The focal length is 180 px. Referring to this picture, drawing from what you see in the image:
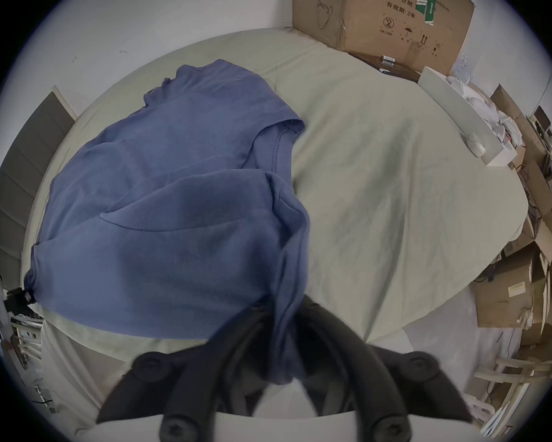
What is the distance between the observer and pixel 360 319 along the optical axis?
107 millimetres

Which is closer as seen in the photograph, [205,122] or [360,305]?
[360,305]

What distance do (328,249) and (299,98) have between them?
0.202m

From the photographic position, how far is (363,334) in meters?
0.103

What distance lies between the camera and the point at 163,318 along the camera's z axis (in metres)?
0.105

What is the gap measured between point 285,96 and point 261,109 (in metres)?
0.057

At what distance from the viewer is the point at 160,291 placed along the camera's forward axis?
11.1cm

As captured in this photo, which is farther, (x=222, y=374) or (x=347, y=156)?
(x=347, y=156)

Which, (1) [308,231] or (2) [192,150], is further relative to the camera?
(2) [192,150]

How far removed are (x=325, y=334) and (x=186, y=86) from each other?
0.386m

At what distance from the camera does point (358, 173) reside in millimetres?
150

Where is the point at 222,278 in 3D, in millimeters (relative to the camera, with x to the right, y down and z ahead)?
(-38, 40, 116)

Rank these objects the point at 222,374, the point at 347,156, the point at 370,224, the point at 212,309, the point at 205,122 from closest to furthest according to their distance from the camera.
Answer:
the point at 222,374, the point at 212,309, the point at 370,224, the point at 347,156, the point at 205,122

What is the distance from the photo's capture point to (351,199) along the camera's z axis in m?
0.140

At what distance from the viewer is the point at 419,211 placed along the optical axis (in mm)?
132

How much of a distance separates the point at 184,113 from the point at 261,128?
13.1cm

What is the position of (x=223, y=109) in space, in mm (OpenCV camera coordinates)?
(-67, -142, 190)

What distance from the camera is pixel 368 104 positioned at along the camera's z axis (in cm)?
19.6

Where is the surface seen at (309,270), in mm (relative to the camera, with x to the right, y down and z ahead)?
(24, 35, 122)

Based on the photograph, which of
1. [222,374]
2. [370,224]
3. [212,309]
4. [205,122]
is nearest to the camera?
[222,374]

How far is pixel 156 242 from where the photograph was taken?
0.402ft

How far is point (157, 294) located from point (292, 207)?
0.414 ft

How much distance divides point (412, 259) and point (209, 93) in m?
0.330
